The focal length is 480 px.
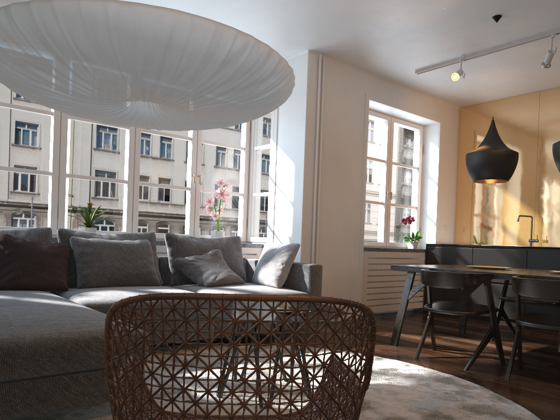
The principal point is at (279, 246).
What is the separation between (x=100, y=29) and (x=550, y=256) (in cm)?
493

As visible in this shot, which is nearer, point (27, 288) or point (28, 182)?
point (27, 288)

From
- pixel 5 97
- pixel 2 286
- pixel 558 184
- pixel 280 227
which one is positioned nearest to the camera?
pixel 2 286

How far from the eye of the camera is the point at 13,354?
1880 millimetres

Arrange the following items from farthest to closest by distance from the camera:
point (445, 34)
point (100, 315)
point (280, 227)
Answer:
point (280, 227) > point (445, 34) > point (100, 315)

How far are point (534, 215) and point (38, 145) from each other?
55.7m

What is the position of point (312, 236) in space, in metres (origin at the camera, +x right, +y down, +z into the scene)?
(0.33, -0.10, 4.98)

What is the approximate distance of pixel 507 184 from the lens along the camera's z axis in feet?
20.2

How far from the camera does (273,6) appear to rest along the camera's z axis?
13.2 feet

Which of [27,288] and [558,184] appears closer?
[27,288]

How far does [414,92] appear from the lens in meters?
6.03

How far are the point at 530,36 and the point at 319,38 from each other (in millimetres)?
1913

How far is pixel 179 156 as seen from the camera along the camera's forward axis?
5326 centimetres

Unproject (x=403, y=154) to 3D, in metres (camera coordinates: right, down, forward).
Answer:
(13.32, -9.88, 52.01)

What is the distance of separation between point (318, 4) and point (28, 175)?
55596mm

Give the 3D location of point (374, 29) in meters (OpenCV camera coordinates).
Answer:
(0.86, -1.96, 4.36)

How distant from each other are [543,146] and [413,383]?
13.9ft

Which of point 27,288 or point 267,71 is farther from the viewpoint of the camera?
point 27,288

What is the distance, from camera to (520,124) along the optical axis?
6.04 m

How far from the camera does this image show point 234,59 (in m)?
1.91

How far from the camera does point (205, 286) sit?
4.07 metres

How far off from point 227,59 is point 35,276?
7.62 ft

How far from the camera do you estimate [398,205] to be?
20.6 ft
